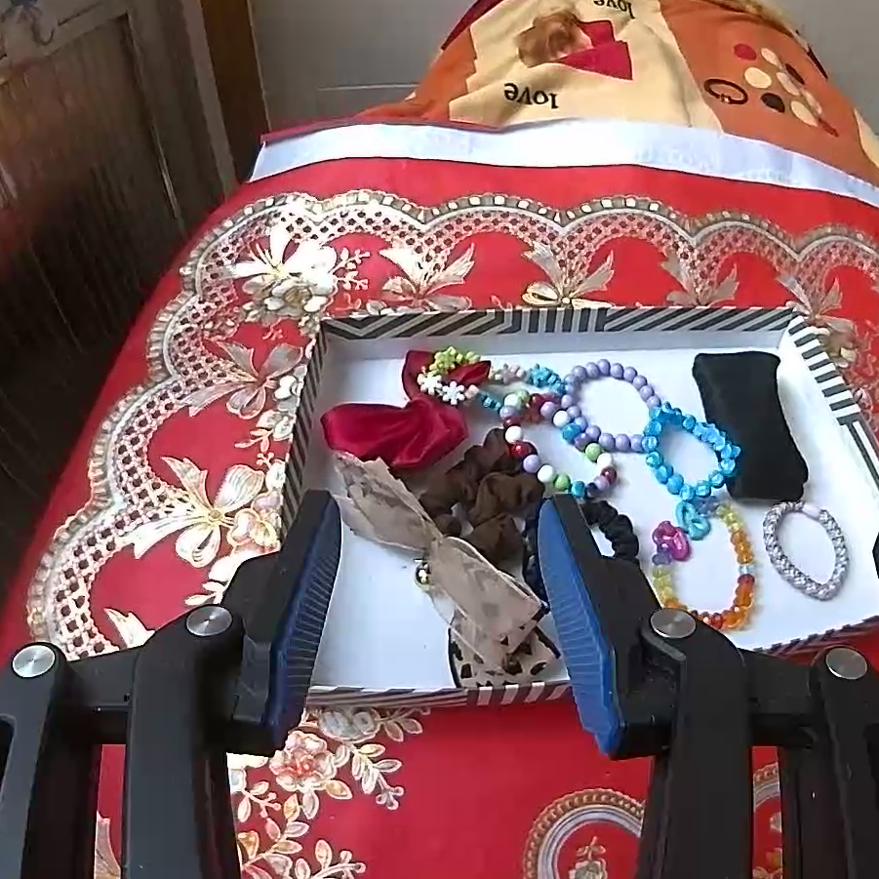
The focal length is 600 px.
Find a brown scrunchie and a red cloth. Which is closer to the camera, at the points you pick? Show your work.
Brown scrunchie: pixel (490, 489), depth ≈ 29.6 cm
Red cloth: pixel (462, 837), depth ≈ 19.5 cm
Compare the depths: 19.5 < 29.6
Answer: red cloth
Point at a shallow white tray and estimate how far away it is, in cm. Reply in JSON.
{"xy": [386, 643], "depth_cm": 25.8}
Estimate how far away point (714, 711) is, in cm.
6.0
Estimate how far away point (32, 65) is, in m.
0.383
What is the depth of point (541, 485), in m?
0.301
